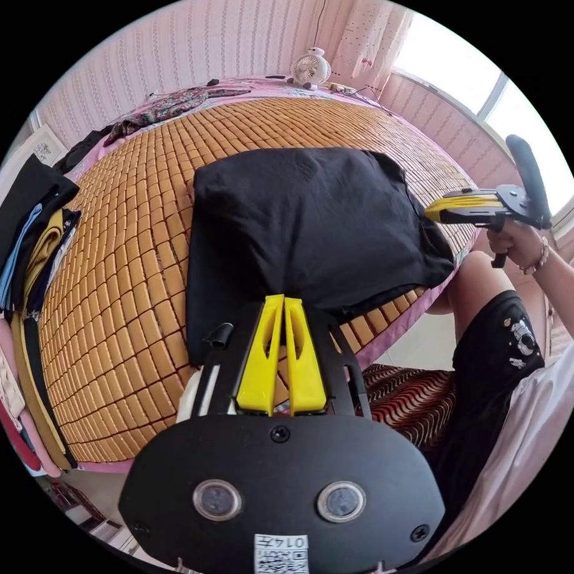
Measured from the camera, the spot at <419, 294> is 23.9cm away.
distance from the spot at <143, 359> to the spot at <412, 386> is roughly 52.1cm
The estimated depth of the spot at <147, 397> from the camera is 15.1cm.
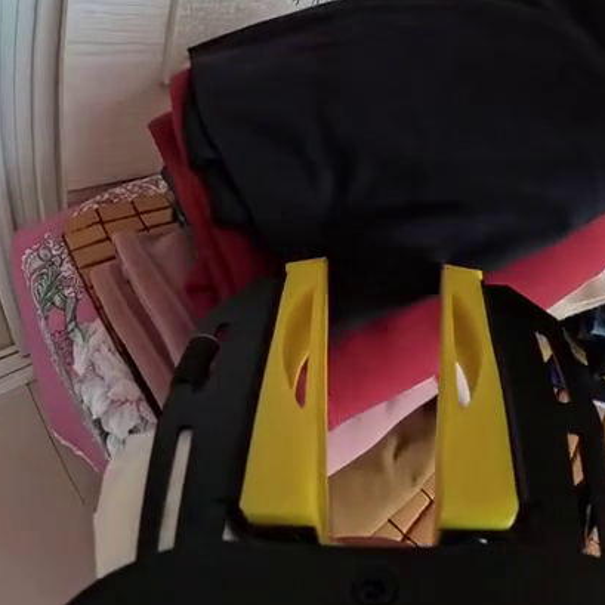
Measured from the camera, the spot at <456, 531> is 6.0cm away.
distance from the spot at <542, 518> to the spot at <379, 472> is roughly 26.5cm
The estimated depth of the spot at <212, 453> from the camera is 7.6cm.
